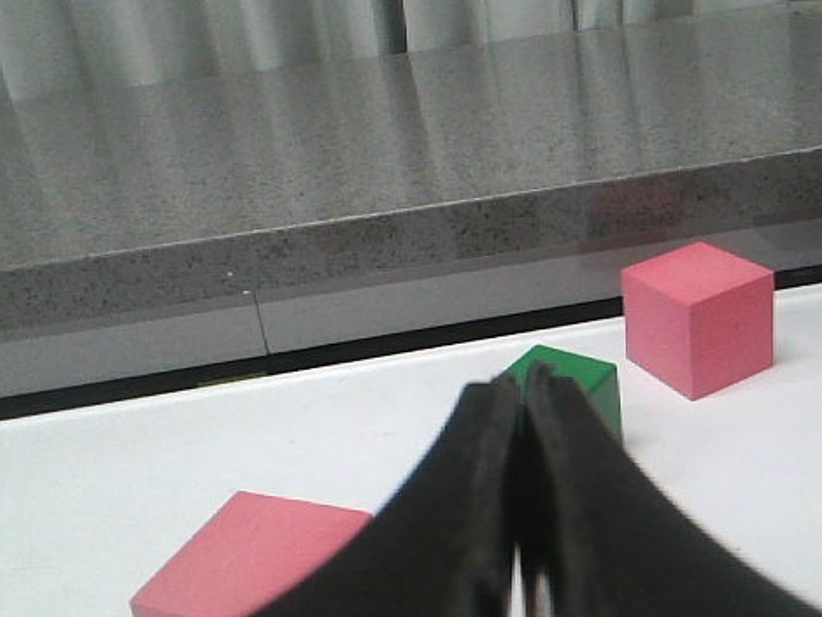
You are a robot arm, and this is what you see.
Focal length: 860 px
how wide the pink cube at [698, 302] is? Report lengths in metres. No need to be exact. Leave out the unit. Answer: 0.08
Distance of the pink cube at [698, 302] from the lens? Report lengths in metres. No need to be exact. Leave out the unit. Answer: 0.45
